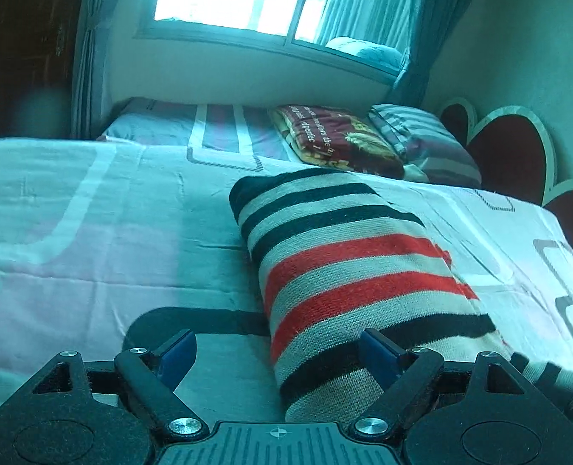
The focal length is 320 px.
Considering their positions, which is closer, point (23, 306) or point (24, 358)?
point (24, 358)

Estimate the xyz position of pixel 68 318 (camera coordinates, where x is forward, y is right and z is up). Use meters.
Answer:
(0.178, -0.154, -0.058)

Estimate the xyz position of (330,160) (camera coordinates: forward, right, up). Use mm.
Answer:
(1252, 177, 292)

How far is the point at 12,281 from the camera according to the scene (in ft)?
0.60

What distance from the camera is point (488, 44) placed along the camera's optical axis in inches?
60.30

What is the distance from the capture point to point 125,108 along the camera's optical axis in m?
1.41

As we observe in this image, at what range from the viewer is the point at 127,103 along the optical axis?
150.6cm

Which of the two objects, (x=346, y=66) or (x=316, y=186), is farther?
(x=346, y=66)

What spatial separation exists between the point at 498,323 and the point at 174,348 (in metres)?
0.34

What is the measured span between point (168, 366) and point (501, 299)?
39.8 centimetres

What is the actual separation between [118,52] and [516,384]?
6.370 ft

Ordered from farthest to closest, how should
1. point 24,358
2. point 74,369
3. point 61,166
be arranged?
1. point 61,166
2. point 24,358
3. point 74,369

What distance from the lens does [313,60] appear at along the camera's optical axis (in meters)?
1.69

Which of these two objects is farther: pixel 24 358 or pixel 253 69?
pixel 253 69

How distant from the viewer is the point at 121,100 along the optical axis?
1.52 metres

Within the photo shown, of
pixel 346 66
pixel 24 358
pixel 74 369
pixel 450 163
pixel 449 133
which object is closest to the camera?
pixel 74 369

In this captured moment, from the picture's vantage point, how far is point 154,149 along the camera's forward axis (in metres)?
0.41

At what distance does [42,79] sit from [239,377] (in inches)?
81.22

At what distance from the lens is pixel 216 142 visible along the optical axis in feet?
4.10

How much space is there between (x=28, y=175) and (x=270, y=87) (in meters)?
1.65

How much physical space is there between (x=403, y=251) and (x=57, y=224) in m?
0.30

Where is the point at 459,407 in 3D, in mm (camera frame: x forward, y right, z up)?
(59, 42, -41)

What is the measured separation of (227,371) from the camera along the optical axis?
0.19 m
